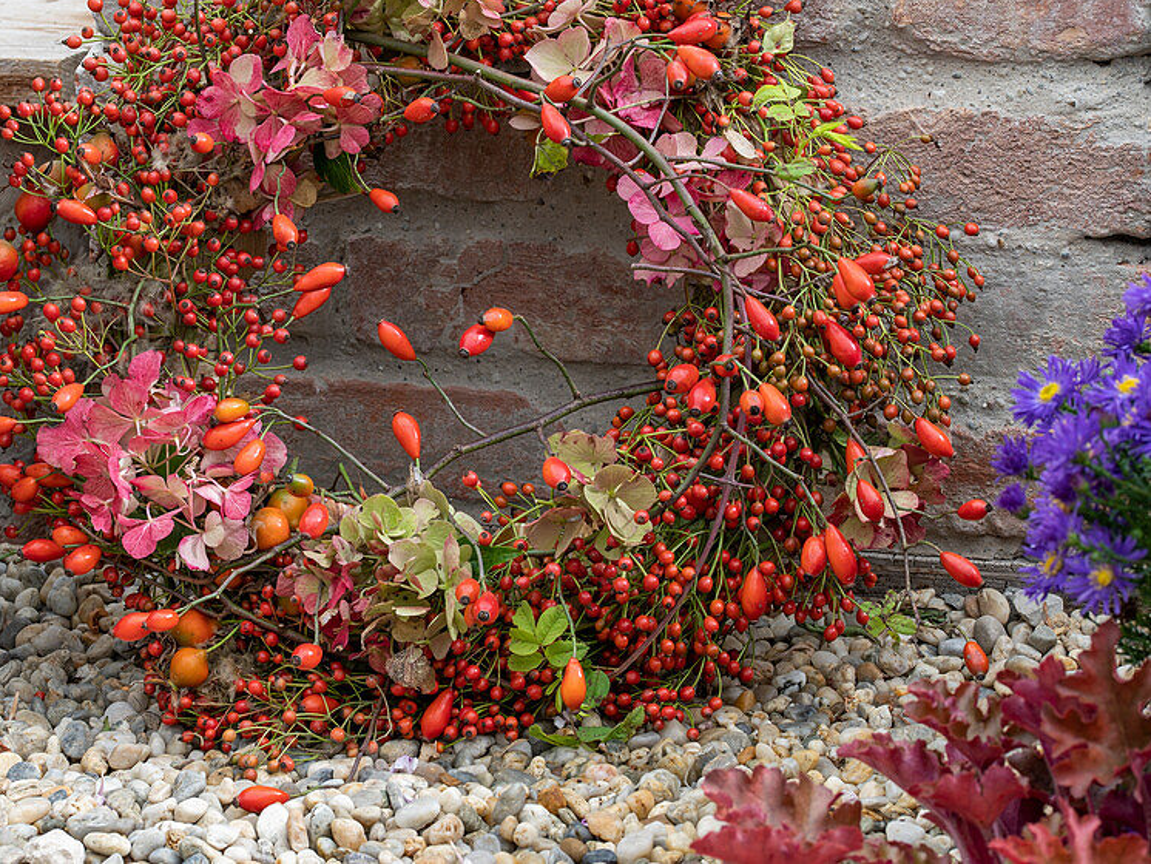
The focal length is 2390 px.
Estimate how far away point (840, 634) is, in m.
1.160
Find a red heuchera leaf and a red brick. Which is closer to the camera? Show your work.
Red heuchera leaf: at (946, 790), depth ~ 89.7 cm
Red brick: at (513, 280), depth ~ 127.1 cm
Comparison: 89.7 < 127.1
Closer: red heuchera leaf
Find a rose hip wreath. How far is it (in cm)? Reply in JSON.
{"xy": [222, 293], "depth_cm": 113.5}
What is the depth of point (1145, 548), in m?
0.908
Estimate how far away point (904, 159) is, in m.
1.181
